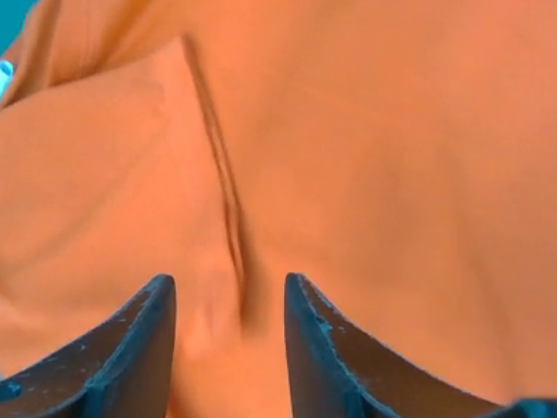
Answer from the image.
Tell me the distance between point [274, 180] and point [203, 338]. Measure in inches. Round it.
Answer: Estimated: 3 in.
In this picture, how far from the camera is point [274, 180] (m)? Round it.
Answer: 0.26 m or so.
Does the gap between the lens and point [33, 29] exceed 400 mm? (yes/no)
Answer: No.
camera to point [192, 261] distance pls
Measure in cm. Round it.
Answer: It's 26 cm away.
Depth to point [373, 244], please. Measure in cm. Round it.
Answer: Its depth is about 24 cm.
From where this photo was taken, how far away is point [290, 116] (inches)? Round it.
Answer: The depth is 10 in.
